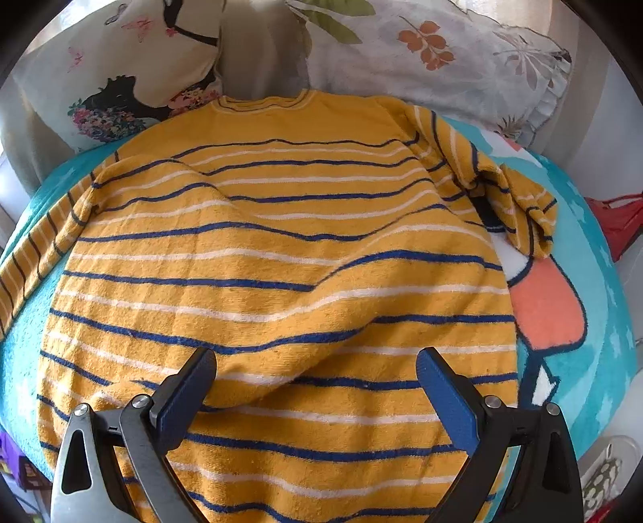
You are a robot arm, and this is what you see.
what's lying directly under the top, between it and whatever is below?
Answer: The top is lying on a turquoise printed fabric or cushion.
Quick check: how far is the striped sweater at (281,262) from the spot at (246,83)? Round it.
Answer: 34 cm.
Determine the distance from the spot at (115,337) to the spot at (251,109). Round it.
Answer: 30 cm.
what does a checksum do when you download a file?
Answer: It lets you check that the file arrived intact by comparing a computed value against the expected one.
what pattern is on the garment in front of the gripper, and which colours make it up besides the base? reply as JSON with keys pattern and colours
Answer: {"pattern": "horizontal stripes", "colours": ["navy blue", "white"]}
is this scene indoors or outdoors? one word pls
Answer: Indoors
